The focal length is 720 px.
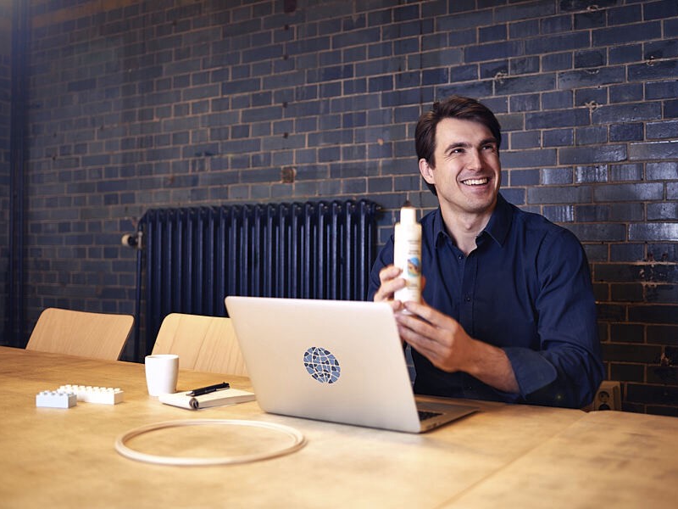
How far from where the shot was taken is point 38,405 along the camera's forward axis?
1.52 meters

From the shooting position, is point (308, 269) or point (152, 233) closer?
point (308, 269)

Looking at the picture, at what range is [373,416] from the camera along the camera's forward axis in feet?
4.20

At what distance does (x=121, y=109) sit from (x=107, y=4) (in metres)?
0.81

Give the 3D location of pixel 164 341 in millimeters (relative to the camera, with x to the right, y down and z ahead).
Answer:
(-579, 289, 2399)

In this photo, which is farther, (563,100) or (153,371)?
(563,100)

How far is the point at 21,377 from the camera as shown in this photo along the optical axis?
6.29ft

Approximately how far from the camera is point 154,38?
16.2 feet

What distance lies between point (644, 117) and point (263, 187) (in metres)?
2.21

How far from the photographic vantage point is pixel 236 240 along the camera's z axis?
4398 millimetres

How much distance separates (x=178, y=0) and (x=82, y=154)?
1.34 m

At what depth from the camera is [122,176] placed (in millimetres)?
5065

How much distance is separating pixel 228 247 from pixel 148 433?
3190 millimetres

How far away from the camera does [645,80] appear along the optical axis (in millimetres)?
3272

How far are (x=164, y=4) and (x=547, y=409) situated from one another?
4293mm

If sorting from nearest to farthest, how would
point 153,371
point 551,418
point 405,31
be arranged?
1. point 551,418
2. point 153,371
3. point 405,31

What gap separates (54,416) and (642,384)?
2.72 metres

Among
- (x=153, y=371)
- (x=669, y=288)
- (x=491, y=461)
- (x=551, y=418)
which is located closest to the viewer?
(x=491, y=461)

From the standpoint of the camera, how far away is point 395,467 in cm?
106

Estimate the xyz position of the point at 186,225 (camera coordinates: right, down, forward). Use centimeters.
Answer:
(-98, -19, 463)

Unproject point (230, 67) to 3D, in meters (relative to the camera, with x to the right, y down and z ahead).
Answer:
(-0.69, -1.19, 4.57)

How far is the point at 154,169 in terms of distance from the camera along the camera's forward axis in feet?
16.1
